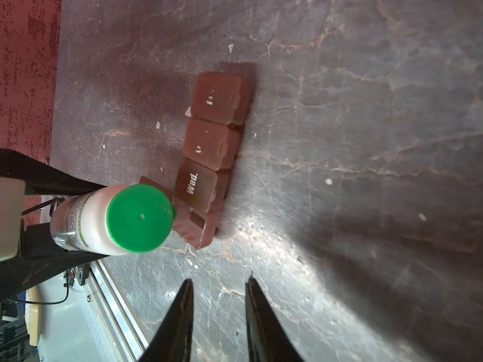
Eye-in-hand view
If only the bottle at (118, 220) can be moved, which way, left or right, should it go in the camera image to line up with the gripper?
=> Right
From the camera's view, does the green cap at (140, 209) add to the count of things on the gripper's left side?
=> Yes
